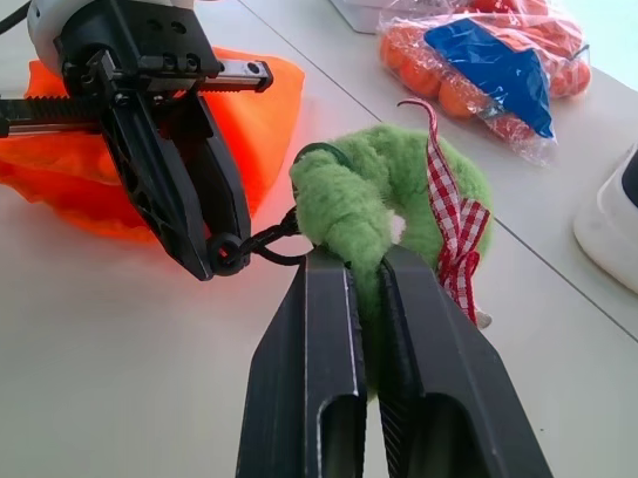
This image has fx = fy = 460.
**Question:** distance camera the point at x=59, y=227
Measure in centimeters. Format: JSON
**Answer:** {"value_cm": 21.3}

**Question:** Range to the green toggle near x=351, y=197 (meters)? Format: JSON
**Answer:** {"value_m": 0.096}

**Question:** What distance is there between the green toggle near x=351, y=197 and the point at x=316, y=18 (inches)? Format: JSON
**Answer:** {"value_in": 17.6}

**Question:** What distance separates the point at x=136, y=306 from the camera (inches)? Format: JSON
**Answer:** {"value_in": 7.7}

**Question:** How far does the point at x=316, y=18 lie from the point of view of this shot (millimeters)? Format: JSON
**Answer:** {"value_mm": 482}

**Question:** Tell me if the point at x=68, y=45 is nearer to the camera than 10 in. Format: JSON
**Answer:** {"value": true}

